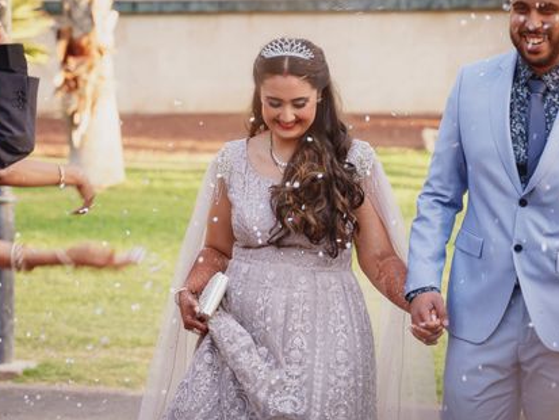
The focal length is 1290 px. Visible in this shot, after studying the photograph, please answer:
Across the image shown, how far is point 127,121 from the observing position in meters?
23.5

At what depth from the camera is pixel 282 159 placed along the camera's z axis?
3.97 meters

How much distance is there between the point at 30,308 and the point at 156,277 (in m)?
2.00

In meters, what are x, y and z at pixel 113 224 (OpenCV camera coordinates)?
(-1.84, 0.16, 14.26)

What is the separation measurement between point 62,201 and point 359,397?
42.2ft

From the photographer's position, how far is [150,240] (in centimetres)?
1269

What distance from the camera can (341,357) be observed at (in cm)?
382

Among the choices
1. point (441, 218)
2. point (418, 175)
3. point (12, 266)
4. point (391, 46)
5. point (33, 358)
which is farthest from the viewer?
point (391, 46)

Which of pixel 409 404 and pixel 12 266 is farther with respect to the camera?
pixel 409 404

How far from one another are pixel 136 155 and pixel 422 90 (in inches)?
194

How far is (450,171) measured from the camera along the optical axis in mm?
3523

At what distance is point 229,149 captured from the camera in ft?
13.4

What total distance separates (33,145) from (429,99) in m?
16.9

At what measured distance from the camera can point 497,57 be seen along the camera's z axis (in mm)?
3472

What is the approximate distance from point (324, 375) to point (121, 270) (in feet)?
4.74

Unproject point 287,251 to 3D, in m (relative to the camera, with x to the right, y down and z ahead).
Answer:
(0.02, 0.13, 3.93)

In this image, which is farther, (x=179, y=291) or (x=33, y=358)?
(x=33, y=358)

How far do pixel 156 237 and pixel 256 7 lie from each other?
1051cm

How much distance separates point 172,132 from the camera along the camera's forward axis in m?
23.7

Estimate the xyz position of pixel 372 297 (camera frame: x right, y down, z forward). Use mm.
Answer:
(320, 299, 4413)

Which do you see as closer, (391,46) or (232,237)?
(232,237)

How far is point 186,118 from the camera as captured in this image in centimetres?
2392

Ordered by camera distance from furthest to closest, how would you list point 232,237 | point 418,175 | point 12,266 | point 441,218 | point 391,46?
1. point 391,46
2. point 418,175
3. point 232,237
4. point 441,218
5. point 12,266
